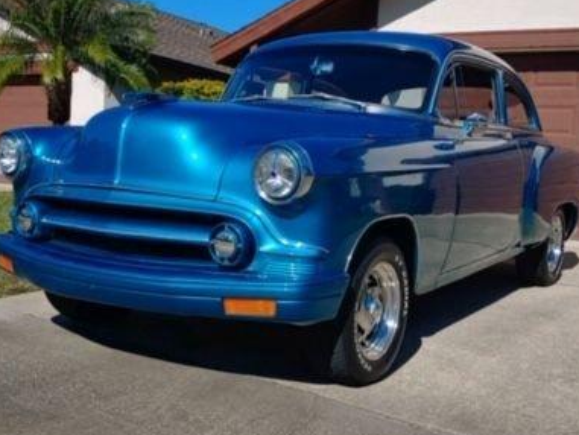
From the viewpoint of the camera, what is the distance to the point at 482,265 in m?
5.59

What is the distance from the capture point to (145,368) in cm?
426

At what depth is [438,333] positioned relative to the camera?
5357 millimetres

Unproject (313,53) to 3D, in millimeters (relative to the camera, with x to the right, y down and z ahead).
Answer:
(153, -1032, 5423)

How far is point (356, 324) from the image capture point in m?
4.07

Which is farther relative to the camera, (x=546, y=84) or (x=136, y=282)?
(x=546, y=84)

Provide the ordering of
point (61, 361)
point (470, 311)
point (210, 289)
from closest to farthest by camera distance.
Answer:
1. point (210, 289)
2. point (61, 361)
3. point (470, 311)

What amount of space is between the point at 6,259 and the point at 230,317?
1427 millimetres

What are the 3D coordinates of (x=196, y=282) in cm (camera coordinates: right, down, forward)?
(-39, 27, 361)

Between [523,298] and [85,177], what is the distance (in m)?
3.94

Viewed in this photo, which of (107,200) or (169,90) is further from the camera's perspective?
(169,90)

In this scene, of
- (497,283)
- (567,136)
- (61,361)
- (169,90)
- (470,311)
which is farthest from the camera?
(169,90)

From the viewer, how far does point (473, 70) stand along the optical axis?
567 cm

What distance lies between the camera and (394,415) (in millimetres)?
3779

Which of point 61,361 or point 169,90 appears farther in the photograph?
point 169,90

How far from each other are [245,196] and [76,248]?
0.97 m

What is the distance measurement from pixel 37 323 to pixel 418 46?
2829 millimetres

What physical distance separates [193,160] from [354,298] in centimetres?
97

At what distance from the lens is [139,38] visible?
1612 cm

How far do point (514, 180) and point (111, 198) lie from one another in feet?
10.1

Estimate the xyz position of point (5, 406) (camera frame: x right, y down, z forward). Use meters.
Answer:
(-1.21, 0.81, 3.62)

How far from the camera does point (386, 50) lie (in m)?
5.22

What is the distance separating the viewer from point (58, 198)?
419cm
